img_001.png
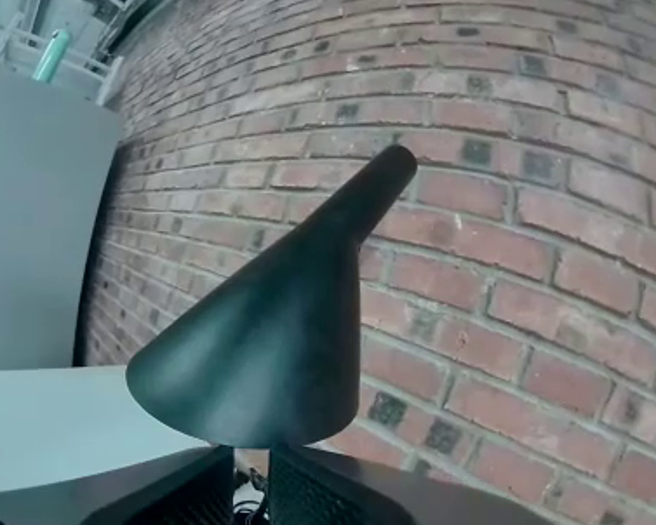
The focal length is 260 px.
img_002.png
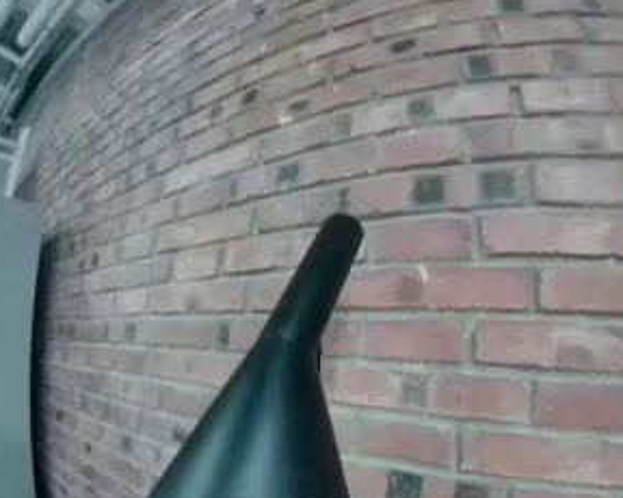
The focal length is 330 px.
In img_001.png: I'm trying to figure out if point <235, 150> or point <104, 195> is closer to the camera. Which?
Point <235, 150>.
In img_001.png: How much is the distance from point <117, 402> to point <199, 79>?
34.4 inches.
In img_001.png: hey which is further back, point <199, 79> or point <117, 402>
Point <199, 79>.
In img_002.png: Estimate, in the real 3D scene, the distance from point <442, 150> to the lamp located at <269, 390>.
13.9 inches.
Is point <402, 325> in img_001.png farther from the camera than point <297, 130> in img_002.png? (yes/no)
No.
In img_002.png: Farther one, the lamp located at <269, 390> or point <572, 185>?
Point <572, 185>.
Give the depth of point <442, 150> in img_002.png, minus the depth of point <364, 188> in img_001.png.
7.4 inches.
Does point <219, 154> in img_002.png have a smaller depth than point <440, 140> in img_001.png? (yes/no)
No.
